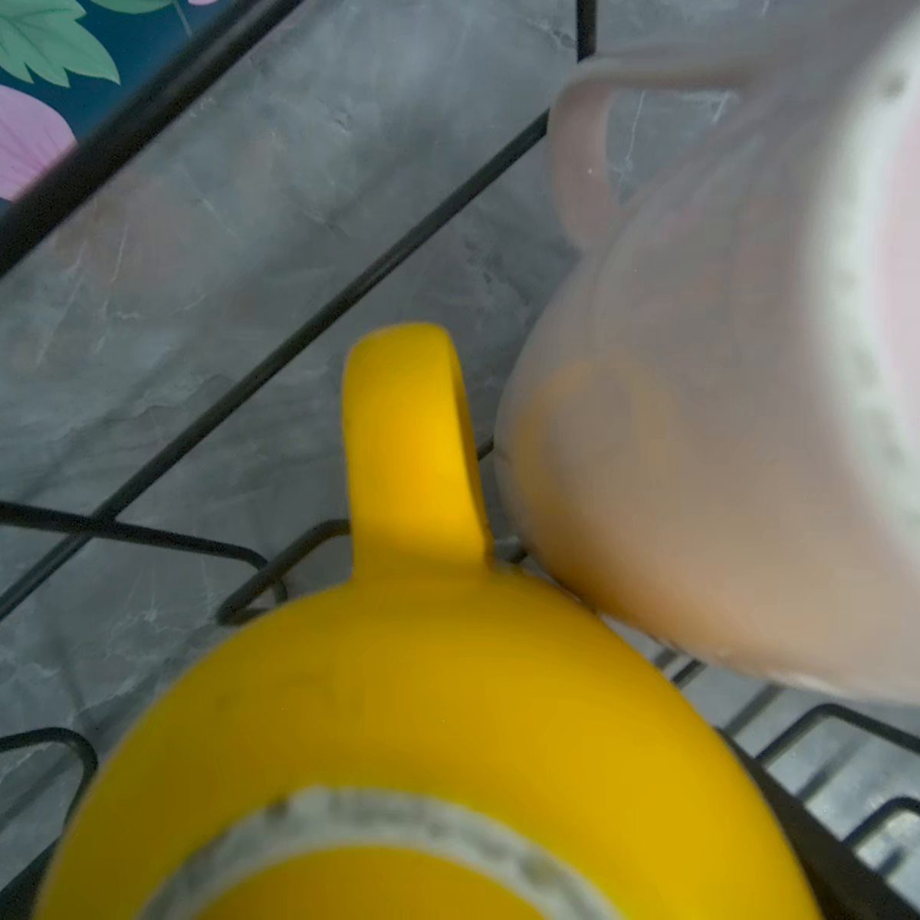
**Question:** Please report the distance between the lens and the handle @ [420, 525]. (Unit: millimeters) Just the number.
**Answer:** 67

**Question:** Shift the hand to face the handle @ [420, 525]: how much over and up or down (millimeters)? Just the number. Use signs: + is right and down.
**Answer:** -4, -51

